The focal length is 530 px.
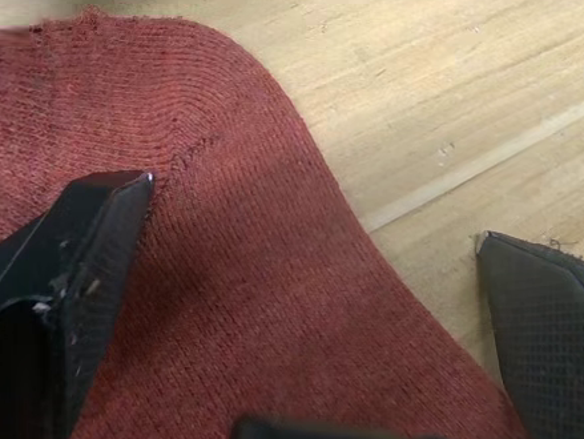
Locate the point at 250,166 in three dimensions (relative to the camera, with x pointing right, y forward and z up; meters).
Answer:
(-0.008, 0.108, 0.011)

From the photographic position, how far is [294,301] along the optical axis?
10.0 cm

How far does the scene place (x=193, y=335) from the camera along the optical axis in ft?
0.310

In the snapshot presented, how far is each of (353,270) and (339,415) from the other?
0.028 m

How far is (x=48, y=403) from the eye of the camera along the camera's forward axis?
0.068 m

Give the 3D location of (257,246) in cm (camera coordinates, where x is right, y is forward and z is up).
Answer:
(-0.7, 10.2, -0.5)

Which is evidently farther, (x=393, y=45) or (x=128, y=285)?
(x=393, y=45)

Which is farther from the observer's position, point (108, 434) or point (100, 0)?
point (100, 0)

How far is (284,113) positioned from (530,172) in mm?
64

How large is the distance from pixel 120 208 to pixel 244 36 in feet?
0.219

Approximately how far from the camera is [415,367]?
9.9cm

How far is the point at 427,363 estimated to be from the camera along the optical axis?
0.100m

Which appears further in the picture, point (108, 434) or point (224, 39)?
point (224, 39)

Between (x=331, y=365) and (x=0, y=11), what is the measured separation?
0.105 metres

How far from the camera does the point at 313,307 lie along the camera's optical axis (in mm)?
100

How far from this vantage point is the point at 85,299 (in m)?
0.069

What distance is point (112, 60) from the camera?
0.365ft

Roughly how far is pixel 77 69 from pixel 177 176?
0.032 metres

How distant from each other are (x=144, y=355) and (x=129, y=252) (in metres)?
0.019

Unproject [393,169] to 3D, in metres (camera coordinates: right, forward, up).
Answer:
(0.024, 0.122, 0.012)

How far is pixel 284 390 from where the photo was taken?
0.094m
